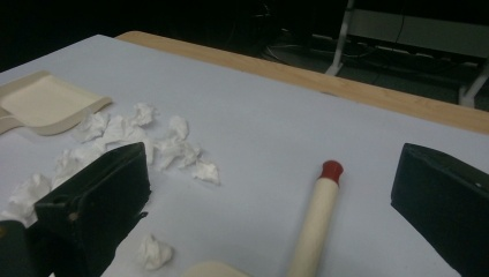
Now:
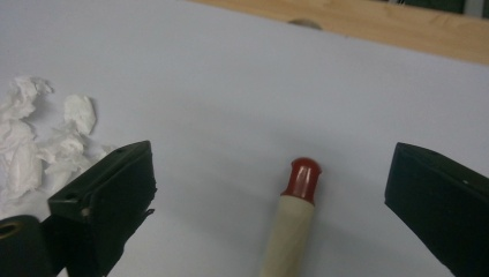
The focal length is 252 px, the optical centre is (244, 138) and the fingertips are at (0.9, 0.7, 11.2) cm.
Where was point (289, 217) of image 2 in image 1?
[322, 189]
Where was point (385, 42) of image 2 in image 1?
[384, 110]
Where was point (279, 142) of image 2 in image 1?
[313, 154]
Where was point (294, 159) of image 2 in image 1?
[325, 161]
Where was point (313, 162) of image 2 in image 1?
[338, 163]
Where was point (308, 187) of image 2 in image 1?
[335, 174]
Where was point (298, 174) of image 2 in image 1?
[328, 167]
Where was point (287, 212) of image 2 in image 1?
[321, 187]
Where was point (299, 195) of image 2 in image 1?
[329, 176]
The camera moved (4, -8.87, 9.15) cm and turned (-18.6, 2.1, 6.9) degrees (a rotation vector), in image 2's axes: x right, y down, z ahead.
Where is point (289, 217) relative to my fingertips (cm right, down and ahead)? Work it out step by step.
In image 1: (322, 189)
Lens distortion: small
With the camera's turn undone = (322, 189) rotated by (18.6, -2.1, -6.9) degrees = (312, 97)
Shift in y = 97 − 217 = -120 px
Pixels from centre = 97 − 138 = -41 px
Depth = (focal length × move down − pixels from centre × move ahead) ÷ shift = (252 × (-8.87) − (-41) × 9.15) ÷ (-120) = (-2235.24 − (-375.15)) ÷ (-120) = -1860.09 ÷ (-120) = 15.5 cm
Right of the camera = (x − centre x) × depth ÷ focal length = (289 − 244) × 15.5 ÷ 252 = 2.8 cm
Down from the camera = (y − centre y) × depth ÷ focal length = (217 − 138) × 15.5 ÷ 252 = 4.9 cm
From the fingertips = (right, down, depth) − fingertips = (2.8, 4.9, 15.5) − (0.9, 0.7, 11.2) = (1.9, 4.2, 4.3) cm
Between the fingers? no
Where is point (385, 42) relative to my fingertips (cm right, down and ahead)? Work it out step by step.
In image 1: (384, 110)
Lens distortion: small
With the camera's turn undone = (384, 110) rotated by (18.6, -2.1, -6.9) degrees = (376, 4)
Shift in y = 4 − 42 = -38 px
Pixels from centre = 4 − 138 = -134 px
Depth = (focal length × move down − pixels from centre × move ahead) ÷ shift = (252 × (-8.87) − (-134) × 9.15) ÷ (-38) = (-2235.24 − (-1226.1)) ÷ (-38) = -1009.14 ÷ (-38) = 26.6 cm
Right of the camera ≈ 15.1 cm
Down from the camera ≈ -10.3 cm
From the fingertips = (right, down, depth) − fingertips = (15.1, -10.3, 26.6) − (0.9, 0.7, 11.2) = (14.2, -11.0, 15.4) cm
Between the fingers? no
